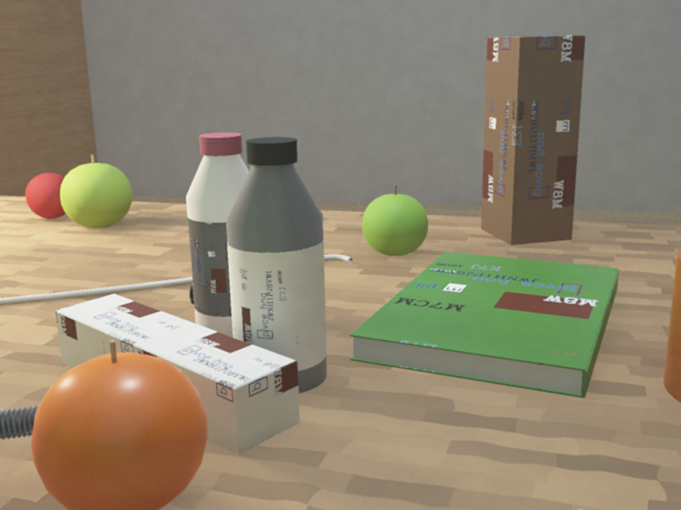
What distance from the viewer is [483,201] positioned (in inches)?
33.15

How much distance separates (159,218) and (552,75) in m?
0.492

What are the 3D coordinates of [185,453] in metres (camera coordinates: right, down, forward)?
(-0.067, 0.086, 0.328)

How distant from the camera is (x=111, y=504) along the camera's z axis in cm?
31.6

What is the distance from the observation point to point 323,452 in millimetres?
397

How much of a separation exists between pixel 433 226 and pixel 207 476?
545 millimetres

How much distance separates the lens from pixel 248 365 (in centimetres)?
41.1

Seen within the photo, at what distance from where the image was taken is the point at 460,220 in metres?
0.900

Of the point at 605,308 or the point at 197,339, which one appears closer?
the point at 197,339

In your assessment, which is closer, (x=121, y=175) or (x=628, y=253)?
(x=628, y=253)

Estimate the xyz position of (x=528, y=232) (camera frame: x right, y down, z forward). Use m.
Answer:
(0.195, -0.023, 0.788)

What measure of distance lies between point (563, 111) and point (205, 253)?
1.361 ft

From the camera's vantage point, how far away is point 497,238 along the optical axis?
816mm

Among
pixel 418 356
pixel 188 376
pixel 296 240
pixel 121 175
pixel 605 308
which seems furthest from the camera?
pixel 121 175

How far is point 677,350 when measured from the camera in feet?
1.453

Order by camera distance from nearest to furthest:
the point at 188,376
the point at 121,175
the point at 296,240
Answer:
the point at 188,376 → the point at 296,240 → the point at 121,175

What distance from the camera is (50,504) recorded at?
356 millimetres

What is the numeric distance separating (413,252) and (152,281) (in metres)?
0.259

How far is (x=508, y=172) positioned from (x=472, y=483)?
1.536ft

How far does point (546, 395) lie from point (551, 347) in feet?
0.121

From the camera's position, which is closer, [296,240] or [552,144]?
[296,240]

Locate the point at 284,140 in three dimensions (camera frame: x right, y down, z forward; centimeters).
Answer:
(-3.3, -6.7, 44.4)

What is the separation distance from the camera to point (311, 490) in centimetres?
36.3
